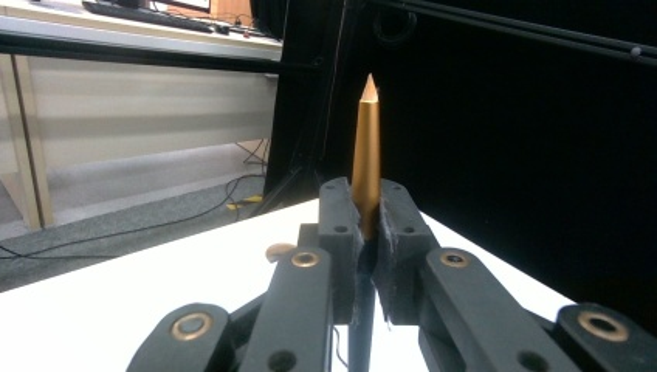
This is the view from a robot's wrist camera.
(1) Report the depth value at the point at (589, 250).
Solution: About 97 centimetres.
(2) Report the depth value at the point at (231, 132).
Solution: About 171 centimetres.
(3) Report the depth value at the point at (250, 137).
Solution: About 182 centimetres.
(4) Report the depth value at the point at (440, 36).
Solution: About 115 centimetres.
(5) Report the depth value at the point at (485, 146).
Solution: About 111 centimetres.
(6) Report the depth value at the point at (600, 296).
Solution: About 98 centimetres.
